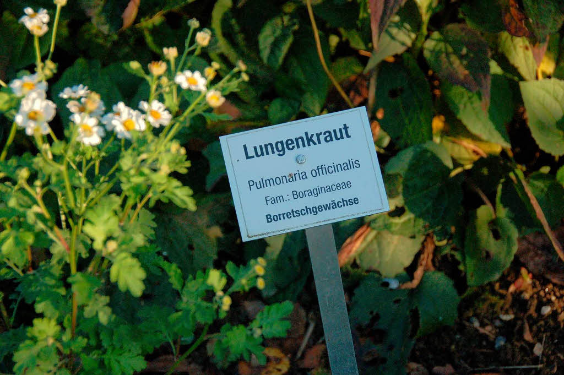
How wide does the large broad leaf located at (x=405, y=102) measure?
a) 1.3 cm
b) 4.1 cm
c) 2.3 cm
b
